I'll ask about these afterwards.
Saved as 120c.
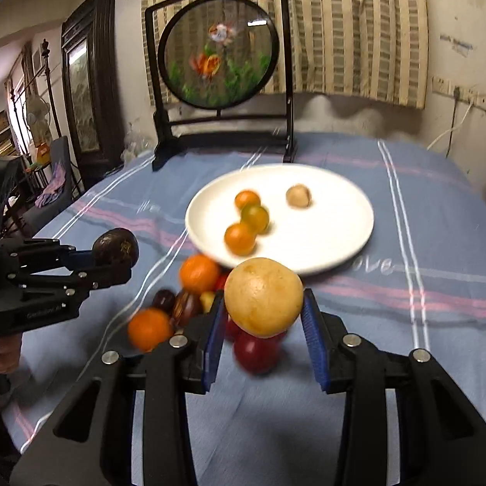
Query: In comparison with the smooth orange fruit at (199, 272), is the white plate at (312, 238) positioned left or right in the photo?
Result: Right.
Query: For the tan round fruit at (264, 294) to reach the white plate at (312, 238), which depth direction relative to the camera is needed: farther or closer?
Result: Farther.
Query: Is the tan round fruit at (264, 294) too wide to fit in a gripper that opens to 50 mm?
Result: Nope.
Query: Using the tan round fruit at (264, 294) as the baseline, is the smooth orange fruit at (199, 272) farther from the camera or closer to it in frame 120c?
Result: Farther.
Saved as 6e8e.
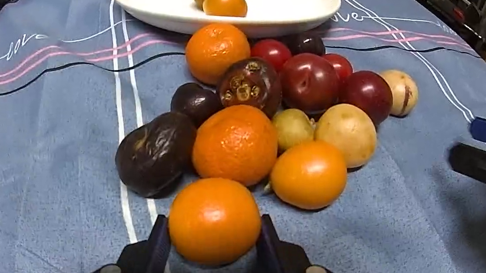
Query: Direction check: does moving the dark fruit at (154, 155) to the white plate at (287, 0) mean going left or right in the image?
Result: Right.
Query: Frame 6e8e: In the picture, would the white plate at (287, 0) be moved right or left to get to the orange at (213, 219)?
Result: Left.
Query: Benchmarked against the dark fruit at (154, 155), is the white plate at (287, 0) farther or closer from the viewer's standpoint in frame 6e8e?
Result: Farther.
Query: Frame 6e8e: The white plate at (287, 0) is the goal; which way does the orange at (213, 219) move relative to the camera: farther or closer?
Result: Farther.
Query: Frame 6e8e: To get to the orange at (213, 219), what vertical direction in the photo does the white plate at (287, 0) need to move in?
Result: Down.
